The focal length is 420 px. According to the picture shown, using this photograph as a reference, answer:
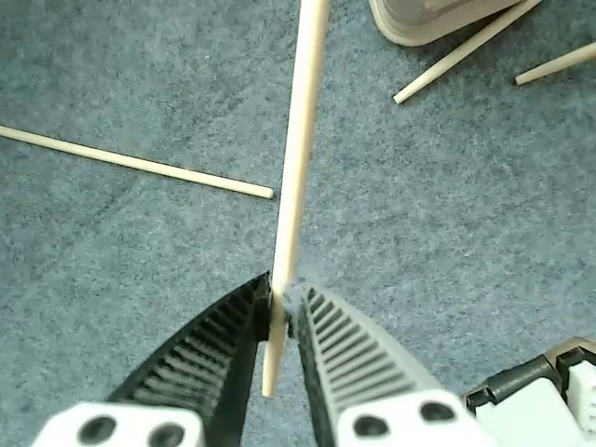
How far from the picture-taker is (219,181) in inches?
9.11

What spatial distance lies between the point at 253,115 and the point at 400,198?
0.291ft

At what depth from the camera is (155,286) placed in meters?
0.26

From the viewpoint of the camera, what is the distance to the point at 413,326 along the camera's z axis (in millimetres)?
238

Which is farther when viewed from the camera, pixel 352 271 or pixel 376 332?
pixel 352 271

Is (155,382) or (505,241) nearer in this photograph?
(155,382)

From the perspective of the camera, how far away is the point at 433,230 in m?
0.22

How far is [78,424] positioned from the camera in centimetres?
7.2

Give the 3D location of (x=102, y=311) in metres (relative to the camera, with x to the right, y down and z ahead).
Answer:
(-0.126, 0.057, 0.273)

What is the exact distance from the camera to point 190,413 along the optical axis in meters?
0.07

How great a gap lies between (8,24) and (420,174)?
23.9 centimetres

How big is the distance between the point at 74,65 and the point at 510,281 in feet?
0.86

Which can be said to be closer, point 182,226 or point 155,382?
point 155,382

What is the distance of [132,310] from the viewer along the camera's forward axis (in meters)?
0.27

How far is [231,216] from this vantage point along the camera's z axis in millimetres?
239

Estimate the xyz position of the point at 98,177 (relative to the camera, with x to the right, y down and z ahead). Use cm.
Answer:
(-11.7, -2.7, 24.7)
